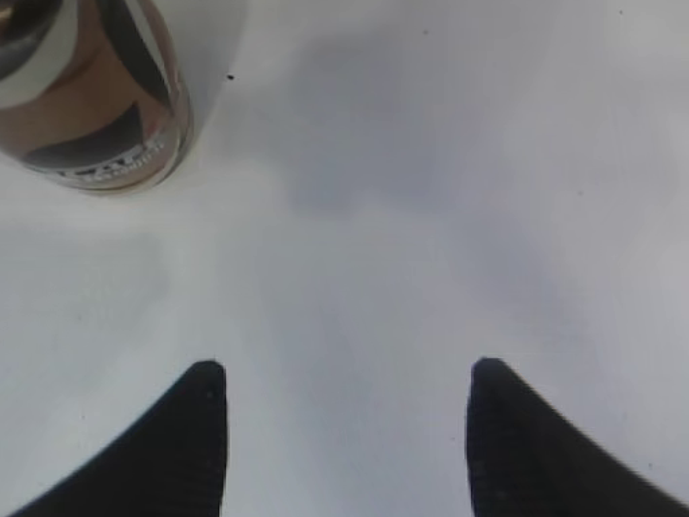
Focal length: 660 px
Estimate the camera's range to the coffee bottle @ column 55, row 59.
13.0 cm
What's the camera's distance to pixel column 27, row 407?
23.4 cm
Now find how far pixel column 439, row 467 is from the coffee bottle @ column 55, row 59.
19.6 cm
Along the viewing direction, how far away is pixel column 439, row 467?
25.5 cm
